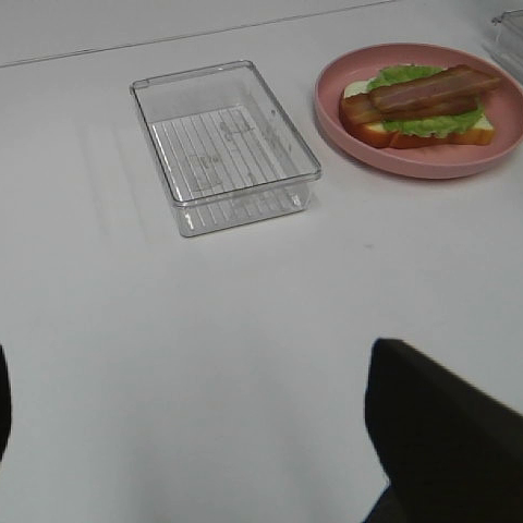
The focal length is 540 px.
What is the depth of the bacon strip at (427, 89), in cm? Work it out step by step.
True size ≈ 12.2 cm
Edges: (373, 103), (488, 75)
Apparent size = √((488 − 373)² + (103 − 75)²) = 118 px
Distance = focal length × true size / apparent size = 540 × 12.2 / 118 = 55.8 cm
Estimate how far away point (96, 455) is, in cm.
35.4
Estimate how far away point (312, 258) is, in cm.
45.7
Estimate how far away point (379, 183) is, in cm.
51.6
